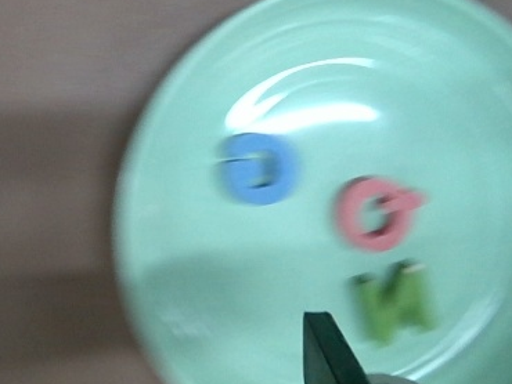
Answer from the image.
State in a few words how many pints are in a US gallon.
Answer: Eight pints
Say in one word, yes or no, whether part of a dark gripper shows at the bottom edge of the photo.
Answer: Yes
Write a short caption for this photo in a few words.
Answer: Colourful letter shapes on a plate
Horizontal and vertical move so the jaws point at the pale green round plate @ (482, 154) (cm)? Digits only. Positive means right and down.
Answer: (14.3, -4.0)
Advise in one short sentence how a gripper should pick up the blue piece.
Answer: Close gently on its outer edges and lift it straight up.
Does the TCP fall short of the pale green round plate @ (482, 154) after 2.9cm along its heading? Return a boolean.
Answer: true
